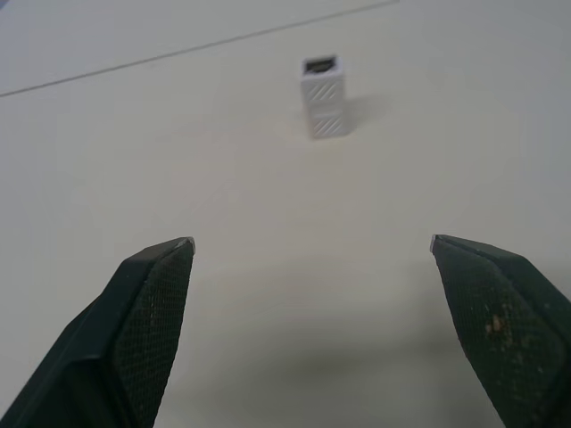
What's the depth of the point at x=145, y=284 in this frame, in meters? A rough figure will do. 0.07 m
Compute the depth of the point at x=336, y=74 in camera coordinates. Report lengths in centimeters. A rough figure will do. 15 cm
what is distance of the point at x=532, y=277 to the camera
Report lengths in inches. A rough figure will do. 3 in
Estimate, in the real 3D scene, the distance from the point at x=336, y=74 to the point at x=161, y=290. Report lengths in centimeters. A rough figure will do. 12 cm
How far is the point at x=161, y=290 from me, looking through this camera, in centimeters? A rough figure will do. 8 cm
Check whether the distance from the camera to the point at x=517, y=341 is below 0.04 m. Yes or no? no
